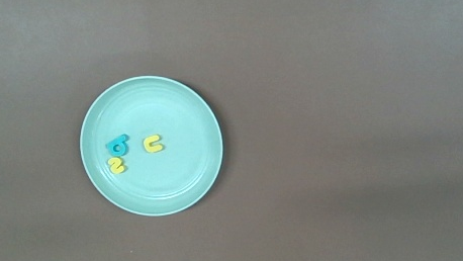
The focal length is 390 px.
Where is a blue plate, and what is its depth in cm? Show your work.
Location: (162, 181)
Opposite edges: (80, 145), (221, 145)
Apparent size = 221 - 80 = 141 px
Actual size ~ 19.7 cm
Depth = focal length * actual size / apparent size = 390 * 19.7 / 141 = 54.5 cm
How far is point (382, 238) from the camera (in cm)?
58.8
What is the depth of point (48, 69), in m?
0.55
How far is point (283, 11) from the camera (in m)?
0.53
